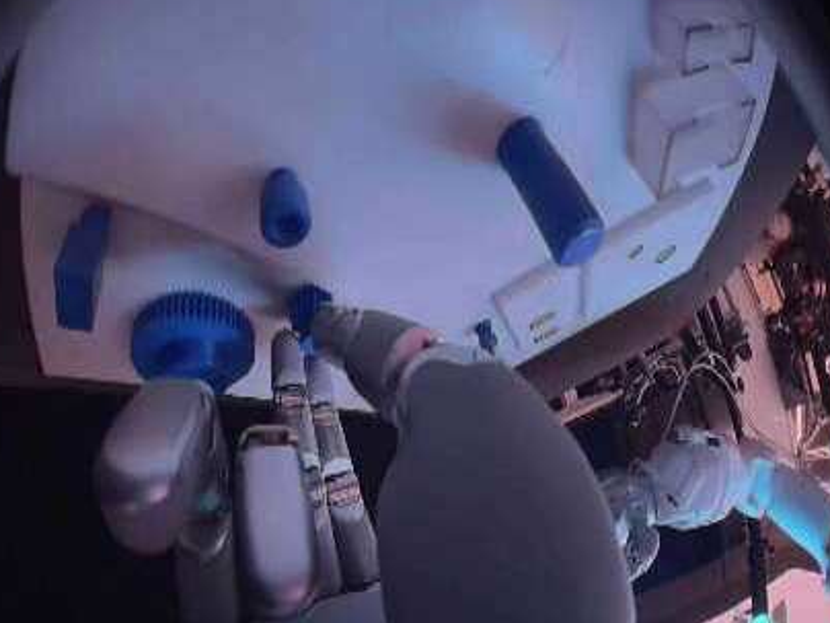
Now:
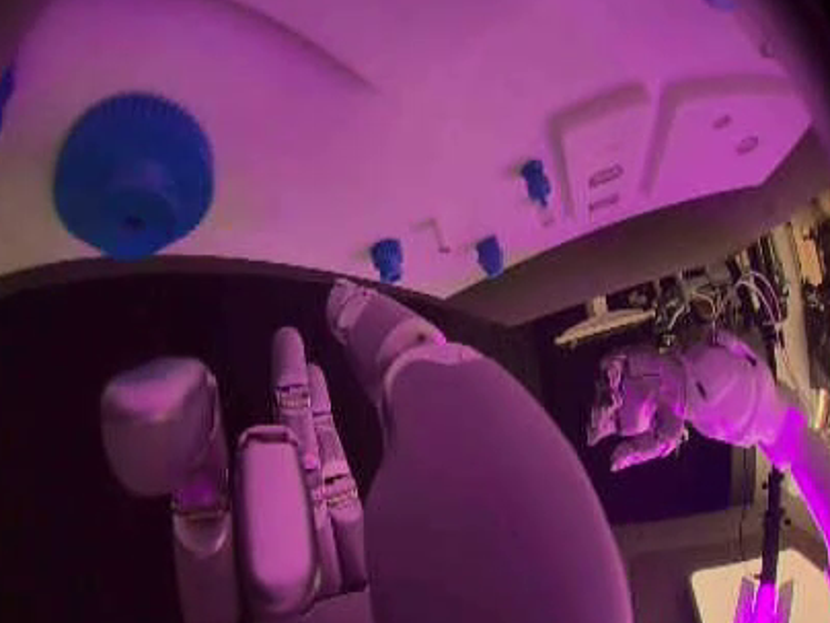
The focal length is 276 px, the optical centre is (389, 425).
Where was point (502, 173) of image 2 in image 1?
[460, 333]
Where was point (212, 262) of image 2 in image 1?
[239, 400]
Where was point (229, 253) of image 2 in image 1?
[253, 395]
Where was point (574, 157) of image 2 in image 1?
[513, 316]
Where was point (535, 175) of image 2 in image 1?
[484, 333]
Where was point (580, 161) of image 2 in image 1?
[519, 317]
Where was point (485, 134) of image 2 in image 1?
[445, 314]
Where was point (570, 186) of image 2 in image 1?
[514, 333]
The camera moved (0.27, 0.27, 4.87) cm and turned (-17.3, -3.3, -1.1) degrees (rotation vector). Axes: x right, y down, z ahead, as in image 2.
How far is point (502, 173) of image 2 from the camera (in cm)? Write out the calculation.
Same point in image 1: (460, 333)
Lens distortion: too large to triangulate
Depth by eye ≈ 12.4 cm
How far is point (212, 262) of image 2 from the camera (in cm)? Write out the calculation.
Same point in image 1: (239, 400)
Lens distortion: too large to triangulate
Depth by eye ≈ 12.8 cm
